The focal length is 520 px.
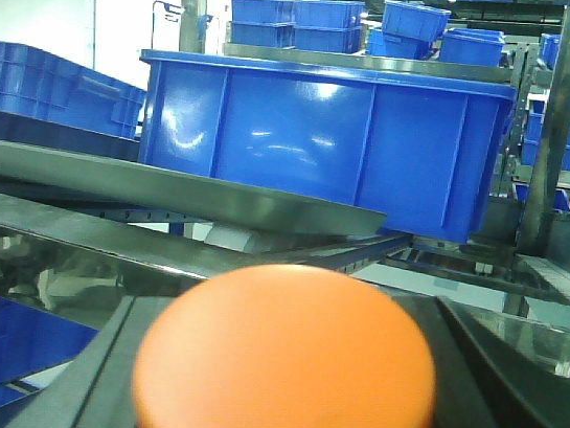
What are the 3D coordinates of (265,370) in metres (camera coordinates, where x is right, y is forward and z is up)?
(-0.003, 0.070, -0.021)

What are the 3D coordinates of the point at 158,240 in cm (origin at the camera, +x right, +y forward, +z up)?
(-6.4, 26.3, -1.3)

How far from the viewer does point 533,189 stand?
0.834 metres

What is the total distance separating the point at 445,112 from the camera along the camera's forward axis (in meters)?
0.565

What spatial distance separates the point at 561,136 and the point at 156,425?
2.989 feet

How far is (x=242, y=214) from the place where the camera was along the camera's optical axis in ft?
0.870

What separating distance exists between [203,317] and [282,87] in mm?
572

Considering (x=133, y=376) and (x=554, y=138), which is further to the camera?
(x=554, y=138)

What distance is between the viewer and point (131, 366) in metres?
0.085

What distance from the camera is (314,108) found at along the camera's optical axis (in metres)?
0.614

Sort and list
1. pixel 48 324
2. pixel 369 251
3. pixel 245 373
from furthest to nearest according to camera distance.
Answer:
pixel 48 324
pixel 369 251
pixel 245 373

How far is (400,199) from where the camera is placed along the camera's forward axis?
0.586 m

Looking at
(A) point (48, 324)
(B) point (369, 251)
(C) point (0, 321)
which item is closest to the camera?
(B) point (369, 251)

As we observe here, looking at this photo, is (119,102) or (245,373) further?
(119,102)

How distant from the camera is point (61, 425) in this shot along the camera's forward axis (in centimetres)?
7.3

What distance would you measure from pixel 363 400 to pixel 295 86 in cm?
58.0

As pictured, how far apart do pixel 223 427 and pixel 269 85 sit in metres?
0.597

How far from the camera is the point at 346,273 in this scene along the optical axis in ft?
1.325

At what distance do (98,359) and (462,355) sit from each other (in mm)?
62

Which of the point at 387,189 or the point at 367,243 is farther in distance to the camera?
the point at 387,189

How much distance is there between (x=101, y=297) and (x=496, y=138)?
46.5 centimetres

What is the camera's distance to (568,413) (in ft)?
0.242

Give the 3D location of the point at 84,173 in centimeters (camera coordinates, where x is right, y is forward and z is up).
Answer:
(-11.6, 30.2, 2.4)
